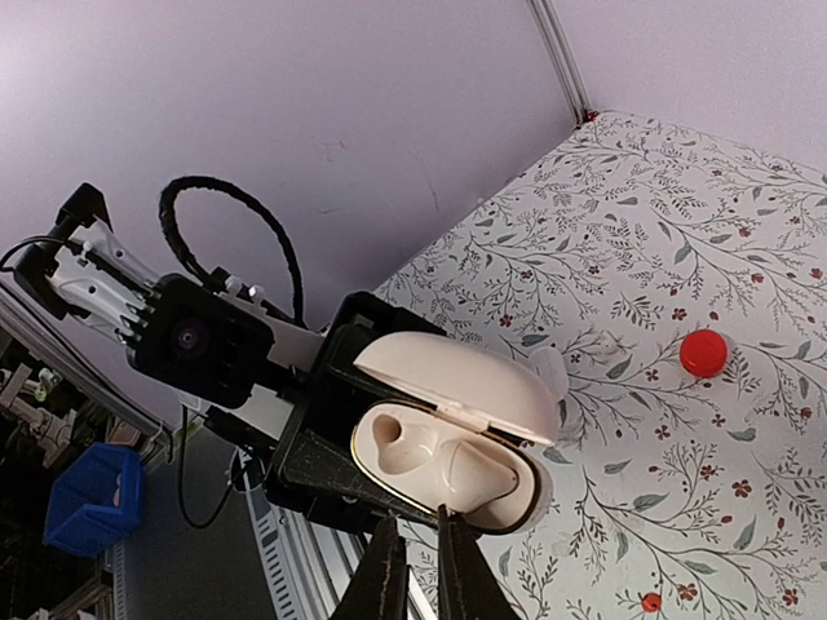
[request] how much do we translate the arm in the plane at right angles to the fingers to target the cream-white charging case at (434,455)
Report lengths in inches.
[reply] right by 0.1 inches, up by 0.5 inches
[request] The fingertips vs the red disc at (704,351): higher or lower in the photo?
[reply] lower
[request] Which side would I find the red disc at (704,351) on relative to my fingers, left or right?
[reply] right
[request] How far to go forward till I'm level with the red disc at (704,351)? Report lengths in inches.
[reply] 9.4 inches
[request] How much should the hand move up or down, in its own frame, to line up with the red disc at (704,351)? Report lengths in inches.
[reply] down by 4.0 inches
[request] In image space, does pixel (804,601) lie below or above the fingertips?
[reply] below
